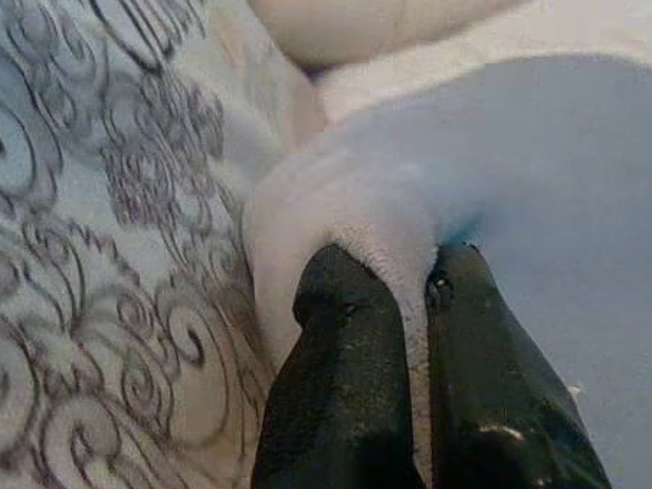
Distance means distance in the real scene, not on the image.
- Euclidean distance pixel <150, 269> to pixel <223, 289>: 4.5cm.
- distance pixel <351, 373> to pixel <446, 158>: 5.8cm.
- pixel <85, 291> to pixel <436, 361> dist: 10.7cm.
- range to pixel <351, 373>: 6.5cm.
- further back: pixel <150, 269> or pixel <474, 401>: Pixel <150, 269>.
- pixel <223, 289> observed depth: 22.3cm.
